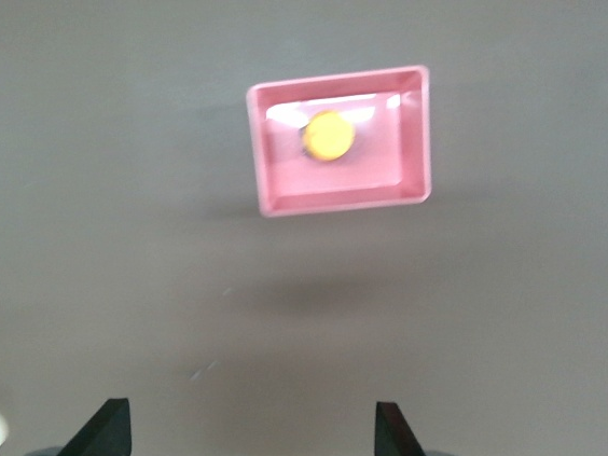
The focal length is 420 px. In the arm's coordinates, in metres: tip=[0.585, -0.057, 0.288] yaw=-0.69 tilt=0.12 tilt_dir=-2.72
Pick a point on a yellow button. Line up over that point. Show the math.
Yellow button: pixel (329, 136)
Where the gripper would land: (286, 255)
Gap right in the picture: about 0.039 m
Gap up in the picture: about 0.116 m
Picture right, in the arm's axes = (cos(yaw), sin(yaw)) = (cos(-0.69), sin(-0.69)) = (0.771, -0.637)
Picture up, in the arm's axes = (-sin(yaw), cos(yaw)) = (0.637, 0.771)
Move = gap right * picture right + gap up * picture up = 0.039 * (0.771, -0.637) + 0.116 * (0.637, 0.771) = (0.104, 0.065) m
New position = tip + move = (0.585, -0.057) + (0.104, 0.065) = (0.689, 0.008) m
Length of the move = sqrt(0.104^2 + 0.065^2) = 0.123 m
Already lined up (within 0.02 m)? 0.123 >= 0.02, so no
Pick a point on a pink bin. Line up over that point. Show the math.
Pink bin: pixel (271, 193)
Where the gripper would land: (286, 255)
Gap right in the picture: about -0.014 m
Gap up in the picture: about 0.067 m
Picture right, in the arm's axes = (cos(yaw), sin(yaw)) = (cos(-0.69), sin(-0.69)) = (0.771, -0.637)
Picture up, in the arm's axes = (-sin(yaw), cos(yaw)) = (0.637, 0.771)
Move = gap right * picture right + gap up * picture up = -0.014 * (0.771, -0.637) + 0.067 * (0.637, 0.771) = (0.032, 0.061) m
New position = tip + move = (0.585, -0.057) + (0.032, 0.061) = (0.617, 0.004) m
Length of the move = sqrt(0.032^2 + 0.061^2) = 0.069 m
Already lined up (within 0.02 m)? 0.069 >= 0.02, so no
